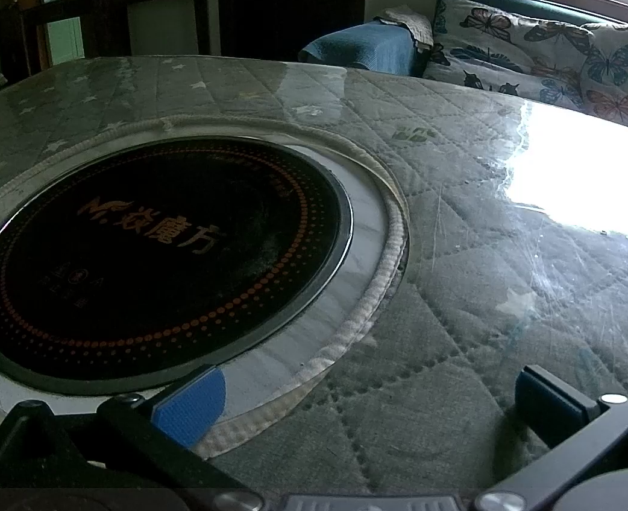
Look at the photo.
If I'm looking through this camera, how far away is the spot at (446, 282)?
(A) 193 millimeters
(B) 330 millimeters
A
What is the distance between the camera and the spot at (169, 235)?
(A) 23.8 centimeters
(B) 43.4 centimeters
A
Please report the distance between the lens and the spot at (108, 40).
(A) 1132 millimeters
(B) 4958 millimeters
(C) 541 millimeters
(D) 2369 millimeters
D
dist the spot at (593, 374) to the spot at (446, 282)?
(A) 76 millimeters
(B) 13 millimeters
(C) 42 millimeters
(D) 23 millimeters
A
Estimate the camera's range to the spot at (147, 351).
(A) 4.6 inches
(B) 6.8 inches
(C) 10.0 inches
B
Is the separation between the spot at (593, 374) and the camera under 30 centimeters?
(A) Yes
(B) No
A
